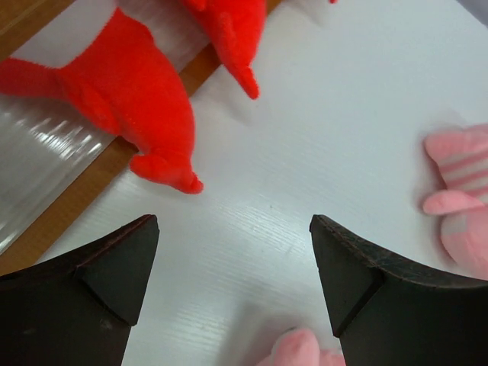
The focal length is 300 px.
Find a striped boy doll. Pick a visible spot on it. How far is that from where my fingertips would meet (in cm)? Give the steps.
Where the fingertips would meet: at (234, 219), depth ≈ 14.9 cm
Striped boy doll: at (458, 152), depth ≈ 32.5 cm
Forward = object depth − fingertip depth = 32.5 − 14.9 = 17.6 cm
Right of the fingertips ≈ 24.0 cm
Down from the fingertips ≈ -5.5 cm
Straight-line distance = √(forward² + right² + down²) = √(17.6² + 24.0² + (-5.5)²) = 30.3 cm
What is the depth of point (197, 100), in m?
0.280
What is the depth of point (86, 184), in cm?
22.7
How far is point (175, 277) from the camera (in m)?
0.269
